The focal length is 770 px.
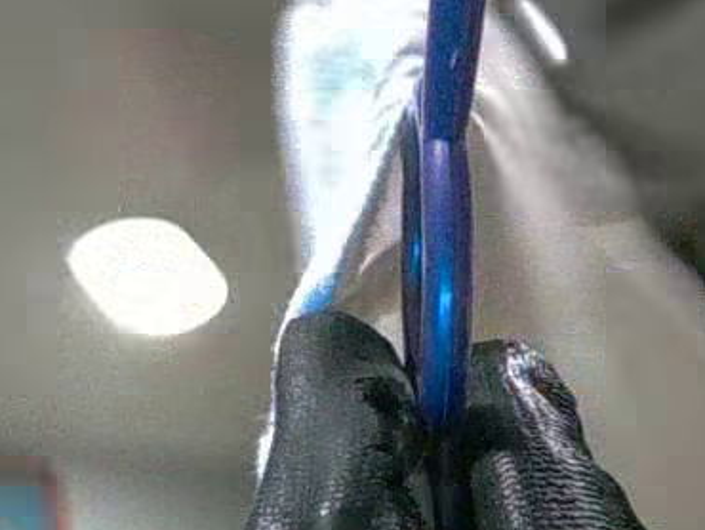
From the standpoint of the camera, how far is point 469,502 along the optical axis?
6.8 cm

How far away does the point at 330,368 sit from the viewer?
7.4 centimetres

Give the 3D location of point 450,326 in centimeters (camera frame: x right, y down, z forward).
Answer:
(1.0, 0.6, 7.8)

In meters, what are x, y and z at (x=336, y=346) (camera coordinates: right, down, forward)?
(-0.002, 0.008, 0.077)

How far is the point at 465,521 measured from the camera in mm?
66

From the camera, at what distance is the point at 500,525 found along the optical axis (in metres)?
0.063

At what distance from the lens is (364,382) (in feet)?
0.234

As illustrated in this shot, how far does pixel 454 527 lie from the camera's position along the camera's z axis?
0.215 ft

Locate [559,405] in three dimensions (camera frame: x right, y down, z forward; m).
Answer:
(0.021, 0.014, 0.078)

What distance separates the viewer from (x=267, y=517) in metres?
0.062

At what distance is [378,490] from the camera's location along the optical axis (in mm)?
59

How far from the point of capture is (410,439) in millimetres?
67
